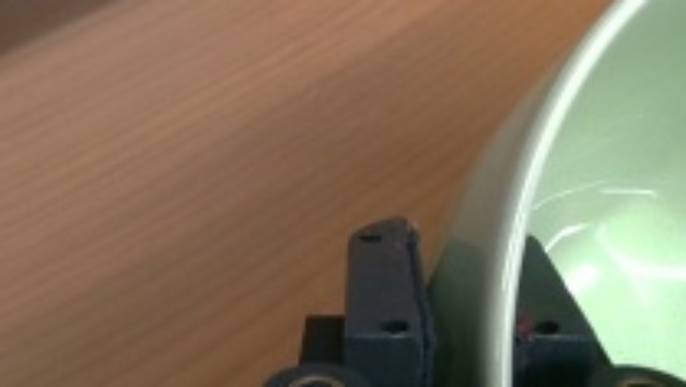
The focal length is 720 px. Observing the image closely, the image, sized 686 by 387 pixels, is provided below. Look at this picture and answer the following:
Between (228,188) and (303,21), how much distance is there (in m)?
0.042

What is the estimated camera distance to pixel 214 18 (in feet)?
0.502

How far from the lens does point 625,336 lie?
0.491 ft

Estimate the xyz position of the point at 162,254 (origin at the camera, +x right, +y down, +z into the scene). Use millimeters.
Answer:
(-34, 12, 137)

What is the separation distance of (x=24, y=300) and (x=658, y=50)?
11.8cm

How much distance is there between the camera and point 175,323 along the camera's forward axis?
0.438ft

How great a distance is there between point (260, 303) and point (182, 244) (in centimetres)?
1.9

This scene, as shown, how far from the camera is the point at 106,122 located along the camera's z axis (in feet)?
0.461

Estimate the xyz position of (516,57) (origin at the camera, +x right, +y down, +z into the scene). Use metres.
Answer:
(0.042, -0.032, 0.171)

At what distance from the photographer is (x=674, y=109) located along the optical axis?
5.38 inches

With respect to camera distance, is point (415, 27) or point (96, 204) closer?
point (96, 204)

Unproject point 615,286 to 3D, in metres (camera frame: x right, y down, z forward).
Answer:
(0.059, 0.020, 0.152)

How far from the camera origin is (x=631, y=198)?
0.154 metres

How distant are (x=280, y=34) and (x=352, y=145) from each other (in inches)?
1.12

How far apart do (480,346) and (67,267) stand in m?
0.086

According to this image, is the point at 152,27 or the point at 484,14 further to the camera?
the point at 484,14

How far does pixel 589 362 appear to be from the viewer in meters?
0.075

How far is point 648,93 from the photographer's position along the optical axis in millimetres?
131

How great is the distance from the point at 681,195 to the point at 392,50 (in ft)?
0.235

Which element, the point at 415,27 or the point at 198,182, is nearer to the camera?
the point at 198,182

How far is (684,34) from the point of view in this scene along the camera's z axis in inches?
4.50
